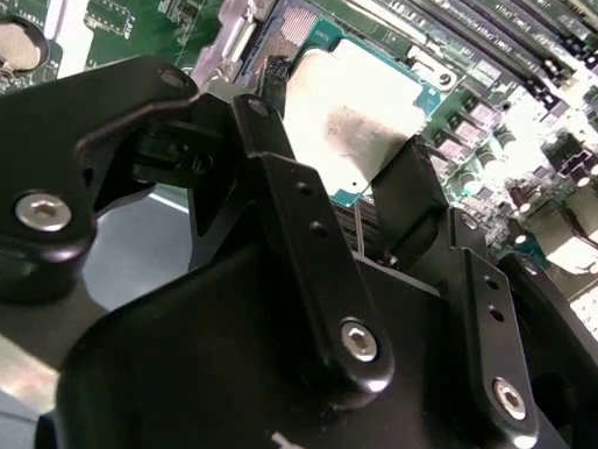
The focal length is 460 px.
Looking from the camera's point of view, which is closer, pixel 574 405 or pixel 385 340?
pixel 385 340

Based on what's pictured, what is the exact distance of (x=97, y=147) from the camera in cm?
8.2

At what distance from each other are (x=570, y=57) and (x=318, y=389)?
0.584 feet

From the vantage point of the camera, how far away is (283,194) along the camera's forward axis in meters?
0.09

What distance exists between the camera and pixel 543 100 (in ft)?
0.60

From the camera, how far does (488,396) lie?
2.88 inches

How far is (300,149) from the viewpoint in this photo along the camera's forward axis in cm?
15.6

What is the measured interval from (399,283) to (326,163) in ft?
0.24

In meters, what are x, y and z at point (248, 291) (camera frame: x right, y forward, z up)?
(-0.008, 0.075, -0.011)

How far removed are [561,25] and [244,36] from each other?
0.408 ft

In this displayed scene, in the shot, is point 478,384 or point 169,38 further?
point 169,38

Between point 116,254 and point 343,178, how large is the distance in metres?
0.10

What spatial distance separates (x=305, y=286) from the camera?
0.235ft

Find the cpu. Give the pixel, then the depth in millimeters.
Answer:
[348,114], 148 millimeters

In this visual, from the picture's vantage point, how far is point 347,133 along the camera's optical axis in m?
0.15

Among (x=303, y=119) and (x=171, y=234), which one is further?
(x=171, y=234)

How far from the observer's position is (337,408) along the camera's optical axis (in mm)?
66

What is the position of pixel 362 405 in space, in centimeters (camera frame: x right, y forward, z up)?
(0.9, 6.7, -2.6)
